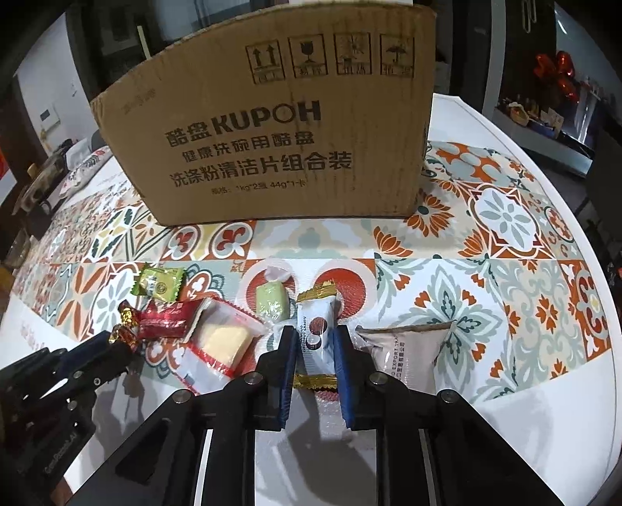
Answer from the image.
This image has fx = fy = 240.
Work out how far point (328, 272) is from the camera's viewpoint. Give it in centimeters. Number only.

16

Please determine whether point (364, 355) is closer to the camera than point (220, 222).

yes

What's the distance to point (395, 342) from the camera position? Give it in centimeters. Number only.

10

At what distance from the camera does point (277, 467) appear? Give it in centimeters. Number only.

9

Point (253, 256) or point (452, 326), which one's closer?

point (452, 326)

